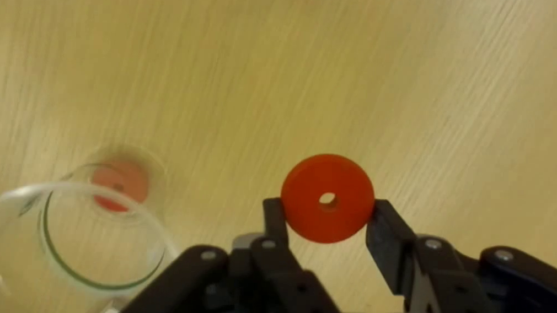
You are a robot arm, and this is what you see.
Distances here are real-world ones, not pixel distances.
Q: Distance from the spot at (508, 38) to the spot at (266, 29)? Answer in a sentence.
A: I get 162 mm.
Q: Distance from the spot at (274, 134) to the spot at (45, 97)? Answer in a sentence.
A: I get 149 mm.
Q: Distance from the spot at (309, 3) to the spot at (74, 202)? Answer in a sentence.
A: I get 205 mm.
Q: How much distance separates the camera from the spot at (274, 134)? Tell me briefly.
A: 279 mm.
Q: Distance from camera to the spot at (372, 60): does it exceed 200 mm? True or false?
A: True
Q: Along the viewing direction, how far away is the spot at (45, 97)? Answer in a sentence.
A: The camera is 247 mm from the spot at (45, 97).
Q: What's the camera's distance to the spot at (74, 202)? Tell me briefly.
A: 272 mm.
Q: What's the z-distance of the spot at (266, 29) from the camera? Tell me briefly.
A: Around 255 mm.
